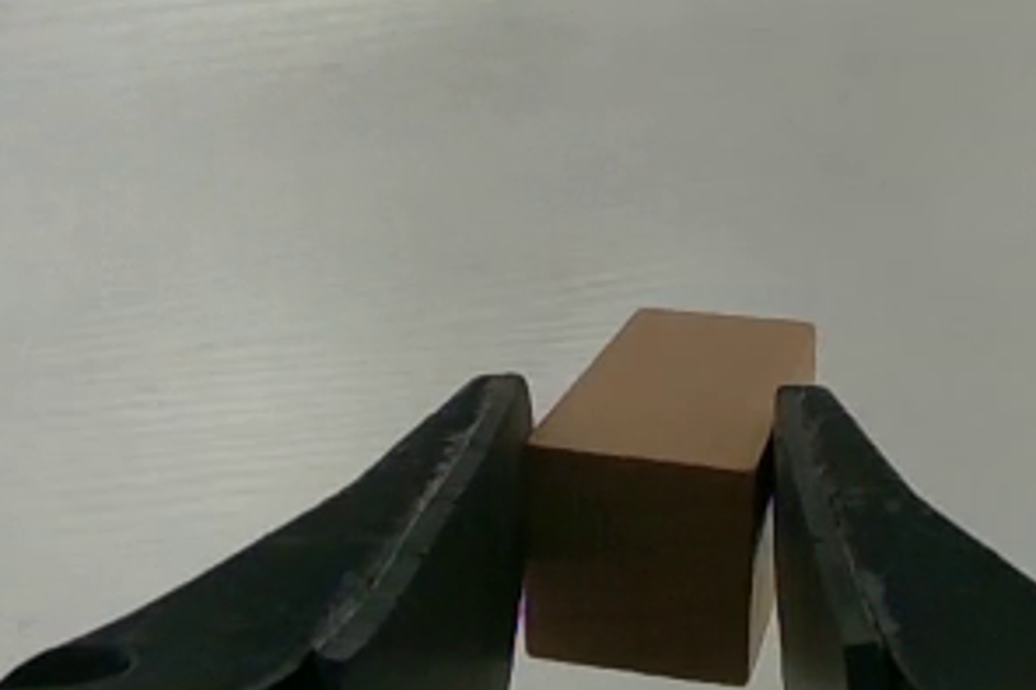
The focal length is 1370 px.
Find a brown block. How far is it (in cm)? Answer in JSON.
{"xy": [666, 495], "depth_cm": 13.4}
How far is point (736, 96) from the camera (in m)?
0.34
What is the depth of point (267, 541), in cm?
9.8
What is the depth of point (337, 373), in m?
0.34
